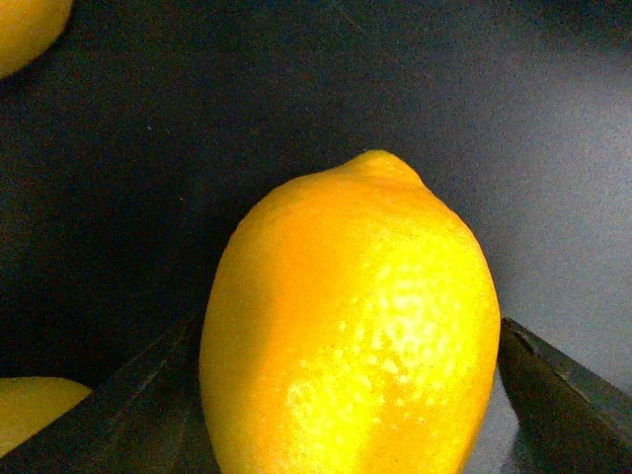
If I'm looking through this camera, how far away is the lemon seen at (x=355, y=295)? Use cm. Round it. around 6 cm
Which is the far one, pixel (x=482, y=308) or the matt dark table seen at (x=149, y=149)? the matt dark table seen at (x=149, y=149)
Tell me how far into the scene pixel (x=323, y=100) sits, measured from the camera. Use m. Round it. around 0.12 m
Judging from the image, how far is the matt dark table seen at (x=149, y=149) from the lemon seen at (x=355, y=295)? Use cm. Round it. around 9 cm
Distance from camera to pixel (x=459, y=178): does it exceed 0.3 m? no
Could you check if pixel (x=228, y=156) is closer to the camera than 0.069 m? no
